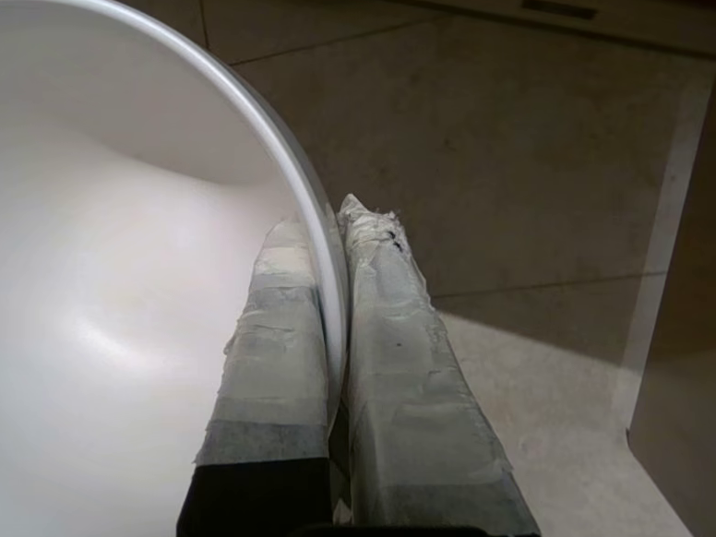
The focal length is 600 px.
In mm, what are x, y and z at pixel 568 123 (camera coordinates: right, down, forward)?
(245, -171, 736)

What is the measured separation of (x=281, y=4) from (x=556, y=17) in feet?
1.085

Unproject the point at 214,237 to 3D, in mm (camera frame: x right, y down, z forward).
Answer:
(-37, -8, 149)

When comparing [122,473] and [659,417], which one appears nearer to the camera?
[122,473]

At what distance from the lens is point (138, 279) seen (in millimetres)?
153

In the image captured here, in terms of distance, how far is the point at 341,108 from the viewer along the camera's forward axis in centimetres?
76.3

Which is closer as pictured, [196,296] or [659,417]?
[196,296]

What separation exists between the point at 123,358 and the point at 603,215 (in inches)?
26.37

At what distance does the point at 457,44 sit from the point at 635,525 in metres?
0.612

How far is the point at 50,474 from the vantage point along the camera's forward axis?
0.134 m

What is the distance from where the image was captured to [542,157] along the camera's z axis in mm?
735

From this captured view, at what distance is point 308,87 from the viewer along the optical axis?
76.5 centimetres

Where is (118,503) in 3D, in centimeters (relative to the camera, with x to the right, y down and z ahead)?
(-5.7, 5.6, 13.6)

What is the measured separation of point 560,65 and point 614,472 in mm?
484

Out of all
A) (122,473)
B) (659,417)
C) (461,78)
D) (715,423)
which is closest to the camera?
(122,473)

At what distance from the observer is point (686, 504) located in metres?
0.538

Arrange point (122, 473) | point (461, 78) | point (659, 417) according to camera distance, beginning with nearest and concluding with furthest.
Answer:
point (122, 473) < point (659, 417) < point (461, 78)

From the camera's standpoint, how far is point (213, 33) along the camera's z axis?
0.771 m

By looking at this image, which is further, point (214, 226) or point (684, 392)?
point (684, 392)

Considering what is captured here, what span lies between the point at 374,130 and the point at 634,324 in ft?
1.246

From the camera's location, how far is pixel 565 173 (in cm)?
72.8

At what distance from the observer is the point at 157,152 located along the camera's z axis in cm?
14.2

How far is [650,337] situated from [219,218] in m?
0.688
